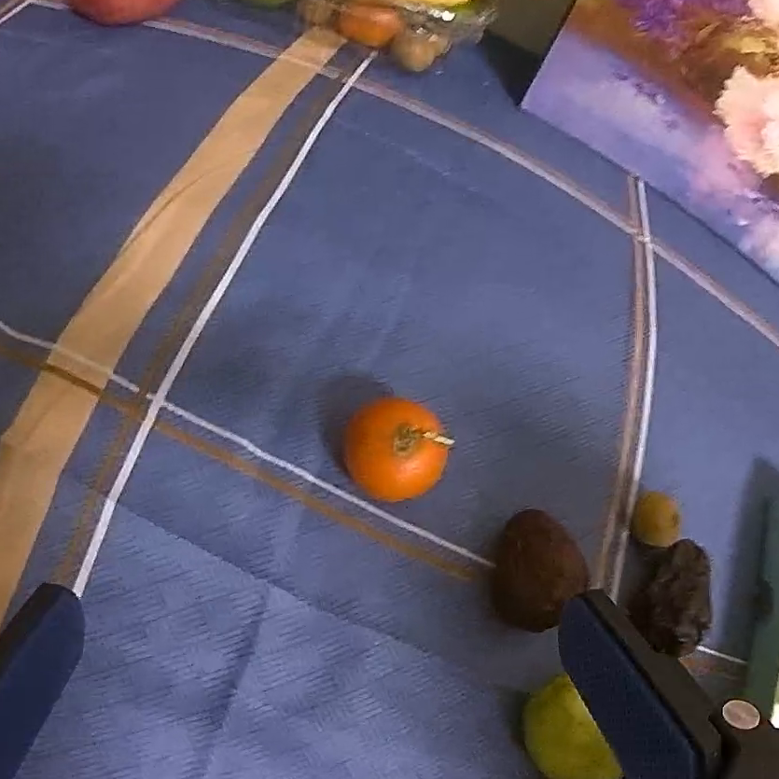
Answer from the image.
I'm wondering whether the orange @ 397,443 is less wide than 1.5cm. Reply YES or NO.

NO.

what depth is the orange @ 397,443 at
(Unit: centimetres) Digits only.

18.4

